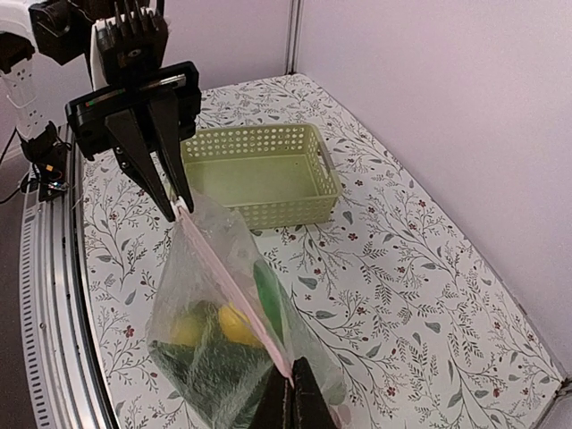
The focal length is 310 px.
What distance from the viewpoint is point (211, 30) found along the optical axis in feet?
2.490

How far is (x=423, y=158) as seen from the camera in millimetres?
631

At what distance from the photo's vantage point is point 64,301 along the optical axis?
1.345 feet

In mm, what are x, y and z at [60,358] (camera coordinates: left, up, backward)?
(357, -230, -349)

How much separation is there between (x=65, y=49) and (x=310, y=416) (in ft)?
1.059

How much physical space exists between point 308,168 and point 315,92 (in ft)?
1.147

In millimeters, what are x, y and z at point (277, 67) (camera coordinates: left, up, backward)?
(33, 498, -966)

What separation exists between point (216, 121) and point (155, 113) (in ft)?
1.927

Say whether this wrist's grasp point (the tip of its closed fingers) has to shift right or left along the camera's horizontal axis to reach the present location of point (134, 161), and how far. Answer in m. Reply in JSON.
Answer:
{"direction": "left", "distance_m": 0.098}

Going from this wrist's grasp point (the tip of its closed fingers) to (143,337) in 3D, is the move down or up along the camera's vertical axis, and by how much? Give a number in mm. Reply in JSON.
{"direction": "down", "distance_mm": 135}

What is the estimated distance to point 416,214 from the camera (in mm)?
592

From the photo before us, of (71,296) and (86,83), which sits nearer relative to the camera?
(71,296)

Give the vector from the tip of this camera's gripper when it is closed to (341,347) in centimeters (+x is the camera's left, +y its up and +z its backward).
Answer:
(-8.0, -14.7, -32.6)

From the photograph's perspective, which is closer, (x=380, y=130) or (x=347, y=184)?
(x=347, y=184)

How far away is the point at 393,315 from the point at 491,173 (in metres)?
0.322

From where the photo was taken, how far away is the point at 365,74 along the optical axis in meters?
0.694

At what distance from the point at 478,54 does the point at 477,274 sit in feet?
1.354

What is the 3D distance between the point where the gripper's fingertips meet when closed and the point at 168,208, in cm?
13.1

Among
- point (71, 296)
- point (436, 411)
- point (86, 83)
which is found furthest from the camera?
point (86, 83)

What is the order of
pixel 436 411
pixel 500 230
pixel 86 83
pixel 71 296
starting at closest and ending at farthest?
pixel 436 411 < pixel 71 296 < pixel 500 230 < pixel 86 83

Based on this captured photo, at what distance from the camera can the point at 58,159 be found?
574 millimetres

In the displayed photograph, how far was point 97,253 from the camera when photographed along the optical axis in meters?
0.476

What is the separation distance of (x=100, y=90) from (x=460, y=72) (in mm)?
567

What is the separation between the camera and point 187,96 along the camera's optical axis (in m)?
0.219

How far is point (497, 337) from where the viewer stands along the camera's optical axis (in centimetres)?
42.7

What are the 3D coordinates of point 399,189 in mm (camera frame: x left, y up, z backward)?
(-244, 50, -632)

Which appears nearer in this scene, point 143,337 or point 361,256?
point 143,337
